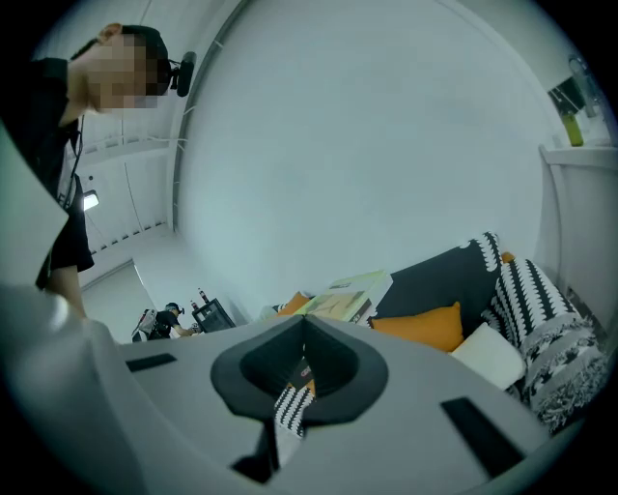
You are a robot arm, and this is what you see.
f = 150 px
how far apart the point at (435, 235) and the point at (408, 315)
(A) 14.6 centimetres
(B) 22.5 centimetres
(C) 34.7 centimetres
(C) 34.7 centimetres

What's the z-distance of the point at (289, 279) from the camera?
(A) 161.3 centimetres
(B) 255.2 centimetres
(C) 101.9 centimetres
(C) 101.9 centimetres

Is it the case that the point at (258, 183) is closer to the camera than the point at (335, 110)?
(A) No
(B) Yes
(A) No

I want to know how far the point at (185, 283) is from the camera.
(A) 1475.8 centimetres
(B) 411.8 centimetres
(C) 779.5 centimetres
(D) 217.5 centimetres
(D) 217.5 centimetres

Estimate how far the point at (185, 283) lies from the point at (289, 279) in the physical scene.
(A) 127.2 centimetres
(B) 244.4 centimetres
(B) 244.4 centimetres

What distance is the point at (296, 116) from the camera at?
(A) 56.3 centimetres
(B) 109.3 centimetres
(A) 56.3 centimetres

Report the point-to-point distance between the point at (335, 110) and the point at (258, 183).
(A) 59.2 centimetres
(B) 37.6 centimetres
(A) 59.2 centimetres

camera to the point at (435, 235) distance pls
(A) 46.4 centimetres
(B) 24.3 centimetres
(A) 46.4 centimetres

